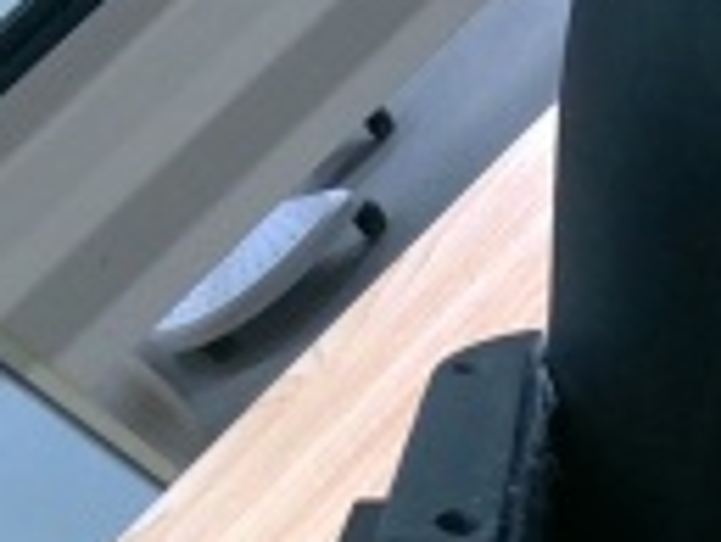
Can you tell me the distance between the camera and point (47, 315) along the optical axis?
151.1 centimetres

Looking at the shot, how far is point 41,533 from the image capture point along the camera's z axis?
152.1cm

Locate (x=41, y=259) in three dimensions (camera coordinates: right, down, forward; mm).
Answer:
(-355, -9, 1494)

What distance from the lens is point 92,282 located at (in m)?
1.53

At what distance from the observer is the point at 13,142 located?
1454 millimetres

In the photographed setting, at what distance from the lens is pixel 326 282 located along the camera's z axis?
2056 mm

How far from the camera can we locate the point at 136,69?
1.50 m

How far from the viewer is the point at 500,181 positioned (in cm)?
56.3

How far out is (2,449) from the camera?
148.3 cm

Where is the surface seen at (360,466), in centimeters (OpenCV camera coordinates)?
(0.1, 7.6, 47.6)

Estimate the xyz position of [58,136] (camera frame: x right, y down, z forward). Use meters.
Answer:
(-0.329, -0.148, 1.474)

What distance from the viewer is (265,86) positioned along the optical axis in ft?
5.13
